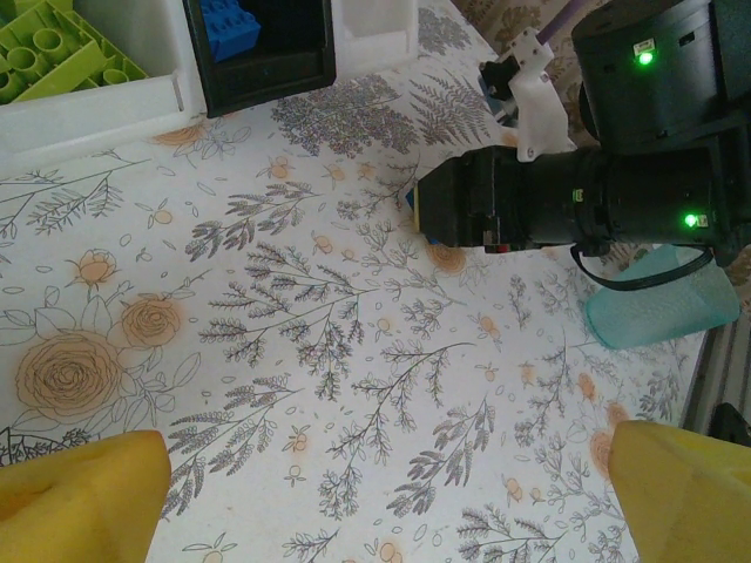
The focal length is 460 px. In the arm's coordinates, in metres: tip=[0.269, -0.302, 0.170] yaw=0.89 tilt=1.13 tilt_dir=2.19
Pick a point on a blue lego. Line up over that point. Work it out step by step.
Blue lego: pixel (232, 29)
Going straight down, the gripper lands at: (222, 530)
Offset right in the image ≈ -0.060 m (measured parallel to the ground, though from here the point appears right of the landing spot)
Offset up in the image ≈ 0.318 m
Image right, in the arm's axes = (cos(yaw), sin(yaw)) = (cos(0.89), sin(0.89)) = (0.629, 0.777)
Image up, in the arm's axes = (-sin(yaw), cos(yaw)) = (-0.777, 0.629)
Move = offset right * image right + offset up * image up = -0.060 * (0.629, 0.777) + 0.318 * (-0.777, 0.629) = (-0.285, 0.153) m
Target = tip + move = (0.269, -0.302) + (-0.285, 0.153) = (-0.016, -0.149) m
Distance to move = sqrt((-0.285)^2 + 0.153^2) = 0.323 m
Lined up already (within 0.02 m)? 0.323 >= 0.02, so no
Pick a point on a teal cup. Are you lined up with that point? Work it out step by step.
Teal cup: pixel (695, 304)
Going straight down, the gripper lands at: (222, 530)
Offset right in the image ≈ 0.298 m
Offset up in the image ≈ 0.153 m
Image right, in the arm's axes = (cos(yaw), sin(yaw)) = (cos(0.89), sin(0.89)) = (0.629, 0.777)
Image up, in the arm's axes = (-sin(yaw), cos(yaw)) = (-0.777, 0.629)
Move = offset right * image right + offset up * image up = 0.298 * (0.629, 0.777) + 0.153 * (-0.777, 0.629) = (0.069, 0.328) m
Target = tip + move = (0.269, -0.302) + (0.069, 0.328) = (0.338, 0.026) m
Distance to move = sqrt(0.069^2 + 0.328^2) = 0.335 m
Lined up (within 0.02 m)? 0.335 >= 0.02, so no
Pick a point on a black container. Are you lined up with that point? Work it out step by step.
Black container: pixel (293, 59)
Going straight down, the gripper lands at: (222, 530)
Offset right in the image ≈ -0.016 m (measured parallel to the ground, though from here the point appears right of the landing spot)
Offset up in the image ≈ 0.287 m
Image right, in the arm's axes = (cos(yaw), sin(yaw)) = (cos(0.89), sin(0.89)) = (0.629, 0.777)
Image up, in the arm's axes = (-sin(yaw), cos(yaw)) = (-0.777, 0.629)
Move = offset right * image right + offset up * image up = -0.016 * (0.629, 0.777) + 0.287 * (-0.777, 0.629) = (-0.233, 0.168) m
Target = tip + move = (0.269, -0.302) + (-0.233, 0.168) = (0.036, -0.134) m
Distance to move = sqrt((-0.233)^2 + 0.168^2) = 0.287 m
Lined up (within 0.02 m)? 0.287 >= 0.02, so no
